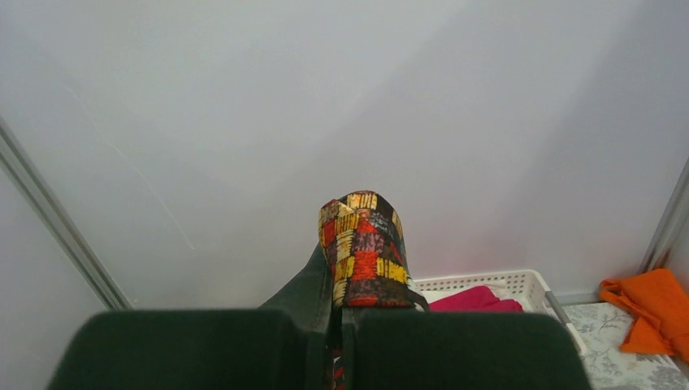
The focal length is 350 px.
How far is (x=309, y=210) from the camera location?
678mm

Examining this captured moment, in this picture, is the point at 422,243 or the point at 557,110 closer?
the point at 557,110

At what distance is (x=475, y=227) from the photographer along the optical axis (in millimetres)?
701

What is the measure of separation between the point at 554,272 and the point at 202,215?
760 mm

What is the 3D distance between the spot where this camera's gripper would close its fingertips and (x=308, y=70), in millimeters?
455

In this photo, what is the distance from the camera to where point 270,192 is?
25.93 inches

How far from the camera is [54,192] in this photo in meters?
0.660

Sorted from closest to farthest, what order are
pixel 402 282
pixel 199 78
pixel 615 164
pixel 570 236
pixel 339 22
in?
pixel 402 282
pixel 339 22
pixel 199 78
pixel 615 164
pixel 570 236

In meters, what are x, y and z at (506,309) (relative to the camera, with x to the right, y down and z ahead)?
(0.331, 0.227, 0.716)

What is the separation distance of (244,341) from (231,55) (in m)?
0.577

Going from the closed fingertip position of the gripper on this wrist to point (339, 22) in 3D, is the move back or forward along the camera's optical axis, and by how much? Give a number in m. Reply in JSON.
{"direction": "forward", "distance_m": 0.361}

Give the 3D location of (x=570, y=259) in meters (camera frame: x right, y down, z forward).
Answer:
(0.485, 0.131, 0.747)

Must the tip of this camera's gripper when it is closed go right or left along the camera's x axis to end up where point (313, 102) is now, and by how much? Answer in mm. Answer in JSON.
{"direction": "left", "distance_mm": 52}

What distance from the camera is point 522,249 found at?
732 mm

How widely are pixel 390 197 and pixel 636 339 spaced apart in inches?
21.79

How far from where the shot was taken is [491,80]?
1.808 ft

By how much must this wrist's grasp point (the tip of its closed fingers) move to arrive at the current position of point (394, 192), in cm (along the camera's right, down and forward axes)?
(9.3, -3.1, 50.8)

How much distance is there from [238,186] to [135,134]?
0.632ft

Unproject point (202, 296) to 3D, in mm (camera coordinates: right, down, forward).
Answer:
(-334, 228, 807)

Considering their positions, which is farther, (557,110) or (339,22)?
(557,110)

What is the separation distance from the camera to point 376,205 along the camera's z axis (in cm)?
10.2

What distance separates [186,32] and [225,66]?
70 millimetres

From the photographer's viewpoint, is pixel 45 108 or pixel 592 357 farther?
pixel 592 357

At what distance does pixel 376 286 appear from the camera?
85 millimetres

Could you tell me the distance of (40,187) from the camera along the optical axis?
0.643 m

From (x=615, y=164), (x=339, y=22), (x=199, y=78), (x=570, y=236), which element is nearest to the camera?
(x=339, y=22)

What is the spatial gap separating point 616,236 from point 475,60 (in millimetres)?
492
